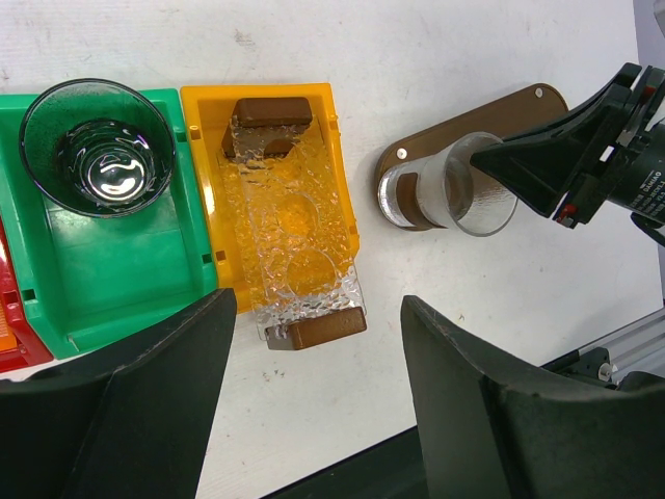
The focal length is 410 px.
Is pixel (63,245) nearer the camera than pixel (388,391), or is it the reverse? Looks like pixel (63,245).
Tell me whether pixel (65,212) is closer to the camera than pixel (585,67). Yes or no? Yes.
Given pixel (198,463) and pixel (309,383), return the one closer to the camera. Should be pixel (198,463).
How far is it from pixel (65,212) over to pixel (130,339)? Roughly 28.7 centimetres in a straight line.
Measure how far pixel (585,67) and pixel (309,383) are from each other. Somewhere around 57.6 centimetres.
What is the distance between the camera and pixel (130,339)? It's roughly 9.7 centimetres from the lens.
